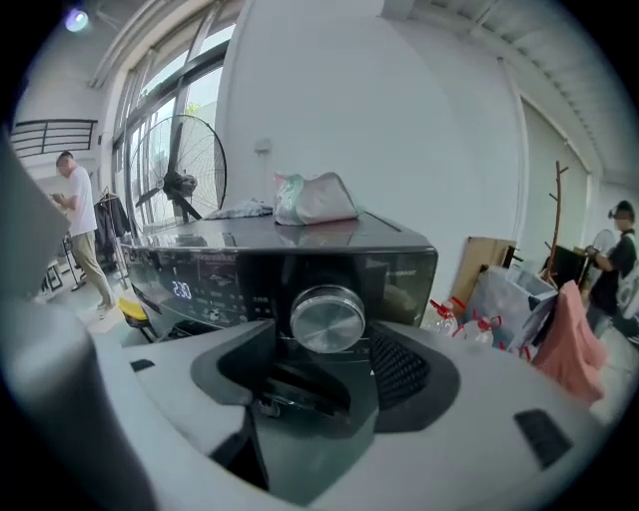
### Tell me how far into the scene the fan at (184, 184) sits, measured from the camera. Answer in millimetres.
about 745 millimetres

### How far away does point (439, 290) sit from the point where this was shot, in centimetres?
about 111.8 centimetres

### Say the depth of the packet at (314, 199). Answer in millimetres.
about 237 millimetres

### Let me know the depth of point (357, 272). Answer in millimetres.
about 105 millimetres

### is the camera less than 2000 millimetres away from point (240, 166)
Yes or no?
yes

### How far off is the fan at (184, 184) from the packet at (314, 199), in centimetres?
about 107.1 centimetres

